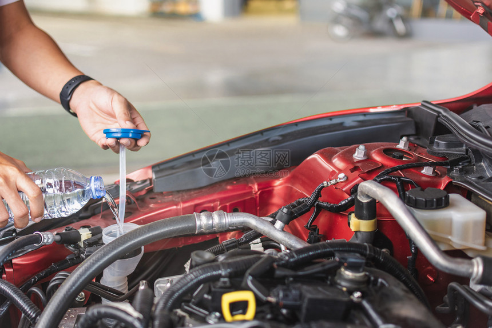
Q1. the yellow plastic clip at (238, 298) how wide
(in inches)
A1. 1.5 inches

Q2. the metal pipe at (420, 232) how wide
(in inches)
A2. 0.7 inches

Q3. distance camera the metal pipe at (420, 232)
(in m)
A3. 0.797 meters

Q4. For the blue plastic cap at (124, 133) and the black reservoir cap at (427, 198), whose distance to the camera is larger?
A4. the blue plastic cap

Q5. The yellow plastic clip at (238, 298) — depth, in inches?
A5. 28.9 inches

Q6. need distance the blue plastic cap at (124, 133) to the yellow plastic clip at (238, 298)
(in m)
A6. 0.378 meters

